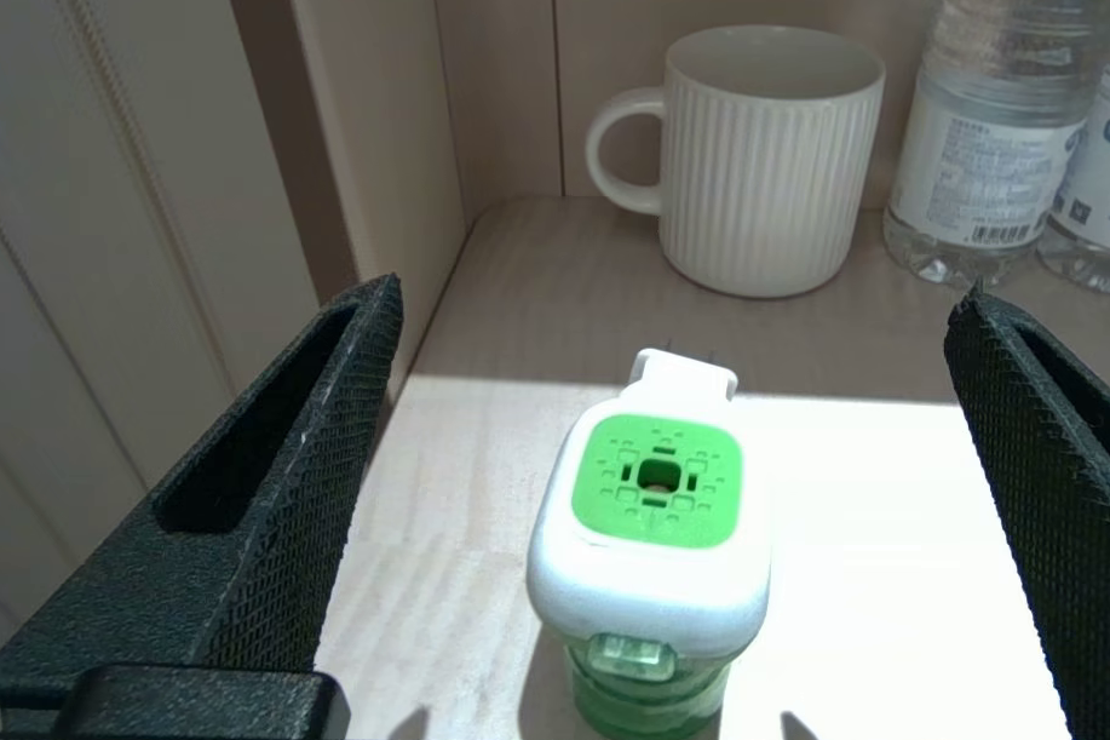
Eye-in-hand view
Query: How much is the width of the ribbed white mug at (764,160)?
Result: 12.3 cm
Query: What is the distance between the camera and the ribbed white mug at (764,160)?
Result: 32.2 cm
